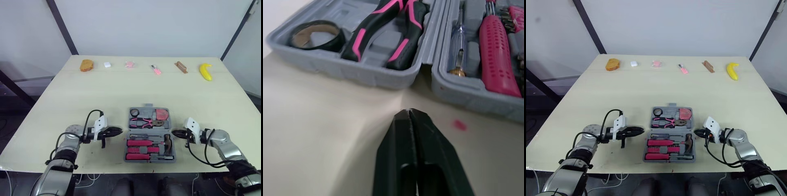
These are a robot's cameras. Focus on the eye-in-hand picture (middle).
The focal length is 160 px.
(1) If you measured from the camera, how much farther would the slim tester screwdriver @ [458, 44] be than the point at [421, 112] in centimeters?
Solution: approximately 3.8 cm
(2) Please identify which of the point at [495, 67] and the point at [440, 29] is nearest the camera.
Solution: the point at [495, 67]
(3) Estimate the distance between the camera and the point at [348, 61]. [centimeters]
Solution: approximately 10.5 cm
